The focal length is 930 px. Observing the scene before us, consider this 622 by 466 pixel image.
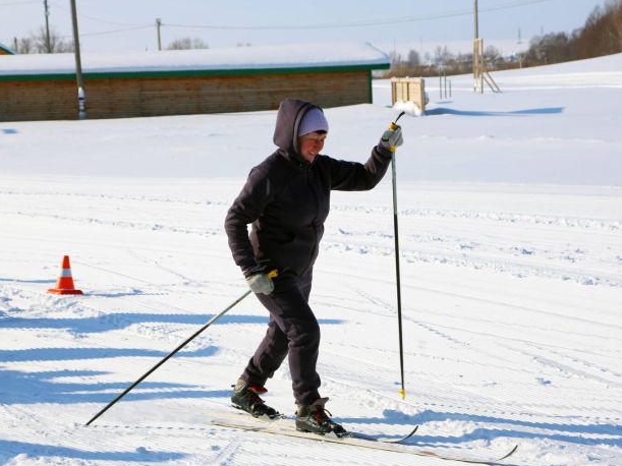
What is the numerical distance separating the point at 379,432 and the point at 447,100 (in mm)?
33952

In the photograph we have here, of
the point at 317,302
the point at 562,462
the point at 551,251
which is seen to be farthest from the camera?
the point at 551,251

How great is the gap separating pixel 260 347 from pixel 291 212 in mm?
933

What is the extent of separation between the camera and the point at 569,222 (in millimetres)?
11387

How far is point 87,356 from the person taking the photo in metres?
6.31

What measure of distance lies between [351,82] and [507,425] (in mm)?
30952

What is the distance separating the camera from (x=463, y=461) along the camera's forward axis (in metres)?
4.36

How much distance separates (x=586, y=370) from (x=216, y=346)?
2.50 m

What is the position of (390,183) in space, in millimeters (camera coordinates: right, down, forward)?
(1337, -832, 15695)

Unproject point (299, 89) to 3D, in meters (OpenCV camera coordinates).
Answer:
(-0.43, -5.46, 35.22)

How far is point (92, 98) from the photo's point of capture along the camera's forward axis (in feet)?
112

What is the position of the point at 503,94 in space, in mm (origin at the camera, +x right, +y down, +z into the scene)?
(7876, -5690, 38236)

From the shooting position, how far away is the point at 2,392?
5.48 metres

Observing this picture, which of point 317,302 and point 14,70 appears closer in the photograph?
point 317,302

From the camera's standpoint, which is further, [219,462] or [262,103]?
[262,103]

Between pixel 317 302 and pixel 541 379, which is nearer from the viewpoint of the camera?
pixel 541 379

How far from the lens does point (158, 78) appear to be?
3452cm

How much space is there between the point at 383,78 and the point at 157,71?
4497cm

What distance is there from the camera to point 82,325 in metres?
7.18

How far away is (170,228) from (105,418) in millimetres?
7007

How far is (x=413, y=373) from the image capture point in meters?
5.95

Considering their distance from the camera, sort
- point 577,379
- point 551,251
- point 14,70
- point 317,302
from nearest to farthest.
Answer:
point 577,379, point 317,302, point 551,251, point 14,70

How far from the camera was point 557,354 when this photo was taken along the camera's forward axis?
6319mm
